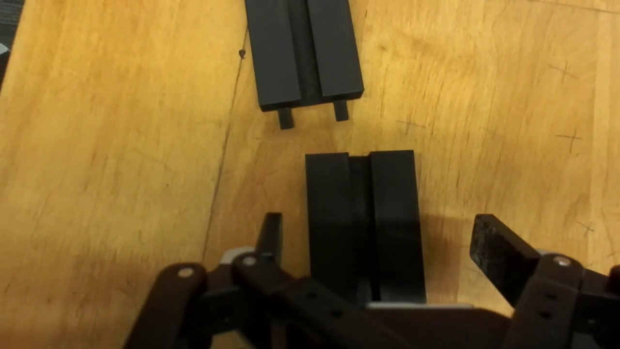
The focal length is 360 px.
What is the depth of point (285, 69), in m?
0.217
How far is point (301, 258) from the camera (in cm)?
21.3
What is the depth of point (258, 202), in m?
0.217
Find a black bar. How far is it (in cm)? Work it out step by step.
Location: (393, 165)
Opposite edges: (375, 229), (419, 225)
Size in the image = sqrt((419 - 375)^2 + (229 - 225)^2) = 44 px
Physical size ≈ 2.5 cm
Depth = focal length * physical size / size in the image = 360 * 2.5 / 44 = 20.5 cm
